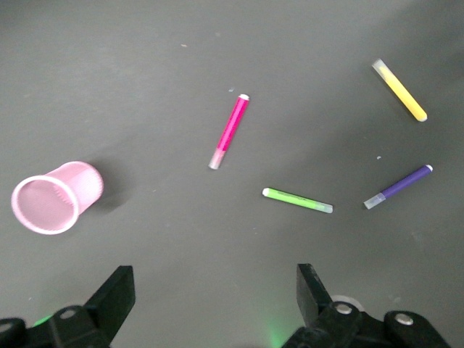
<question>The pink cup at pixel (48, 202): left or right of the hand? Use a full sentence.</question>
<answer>The lateral correction needed for the pink cup at pixel (48, 202) is to the left.</answer>
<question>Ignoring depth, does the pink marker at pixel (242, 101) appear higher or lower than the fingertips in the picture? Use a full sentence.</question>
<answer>The pink marker at pixel (242, 101) is higher in the picture.</answer>
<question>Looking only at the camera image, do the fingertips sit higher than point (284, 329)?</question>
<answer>Yes.</answer>
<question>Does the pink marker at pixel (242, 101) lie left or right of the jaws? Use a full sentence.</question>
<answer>Compared with the jaws, the pink marker at pixel (242, 101) is off to the right.</answer>
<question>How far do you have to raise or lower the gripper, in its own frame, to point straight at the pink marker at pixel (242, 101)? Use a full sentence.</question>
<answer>Measured in the wrist cam image, the pink marker at pixel (242, 101)'s vertical distance from the end effector's aim line is 6.3 inches up.</answer>
